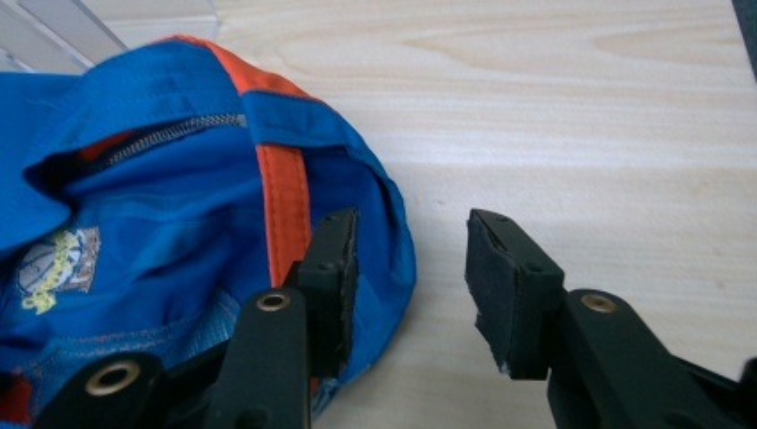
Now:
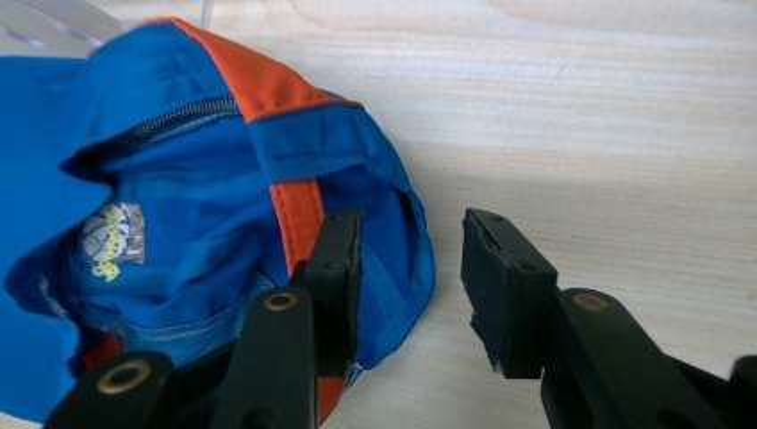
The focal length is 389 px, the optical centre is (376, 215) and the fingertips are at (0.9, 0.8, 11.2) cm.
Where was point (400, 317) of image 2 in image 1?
[379, 326]
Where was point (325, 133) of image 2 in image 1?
[312, 120]
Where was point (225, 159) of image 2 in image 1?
[206, 175]
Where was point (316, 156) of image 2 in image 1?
[303, 135]
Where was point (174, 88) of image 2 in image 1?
[164, 102]
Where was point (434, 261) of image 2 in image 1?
[416, 267]
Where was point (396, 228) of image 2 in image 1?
[377, 226]
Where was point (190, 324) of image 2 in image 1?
[137, 332]
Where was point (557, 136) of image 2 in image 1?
[523, 154]
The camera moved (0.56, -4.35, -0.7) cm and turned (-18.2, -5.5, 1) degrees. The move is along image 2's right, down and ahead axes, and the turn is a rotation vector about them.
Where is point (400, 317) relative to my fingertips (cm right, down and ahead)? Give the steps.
Match in image 1: (379, 326)
Lens distortion: small
Corrected for the turn = (379, 326) rotated by (18.2, 5.5, -1) degrees = (417, 199)
Disparity in y = 199 - 317 = -118 px
Pixels from centre = 199 - 215 = -16 px
Depth = (focal length * move down - pixels from centre * move ahead) / disparity = (389 * (-4.35) - (-16) * (-0.7)) / (-118) = (-1692.15 - 11.2) / (-118) = -1703.35 / (-118) = 14.4 cm
Right of the camera = (x - centre x) * depth / focal length = (400 - 376) * 14.4 / 389 = 0.9 cm
Down from the camera = (y - centre y) * depth / focal length = (317 - 215) * 14.4 / 389 = 3.8 cm
Offset = (right, down, depth) - fingertips = (0.9, 3.8, 14.4) - (0.9, 0.8, 11.2) = (0.0, 3.0, 3.2) cm
If I closed now, would that point be between the fingertips? no
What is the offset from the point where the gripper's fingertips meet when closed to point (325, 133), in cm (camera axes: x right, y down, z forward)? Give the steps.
Match in image 1: (312, 120)
Lens distortion: small
Corrected for the turn = (312, 120) rotated by (18.2, 5.5, -1) degrees = (341, -24)
Disparity in y = -24 - 133 = -157 px
Pixels from centre = -24 - 215 = -239 px
Depth = (focal length * move down - pixels from centre * move ahead) / disparity = (389 * (-4.35) - (-239) * (-0.7)) / (-157) = (-1692.15 - 167.3) / (-157) = -1859.45 / (-157) = 11.8 cm
Right of the camera = (x - centre x) * depth / focal length = (325 - 376) * 11.8 / 389 = -1.5 cm
Down from the camera = (y - centre y) * depth / focal length = (133 - 215) * 11.8 / 389 = -2.5 cm
Offset = (right, down, depth) - fingertips = (-1.5, -2.5, 11.8) - (0.9, 0.8, 11.2) = (-2.4, -3.3, 0.6) cm
If I closed now, would that point be between the fingertips? no
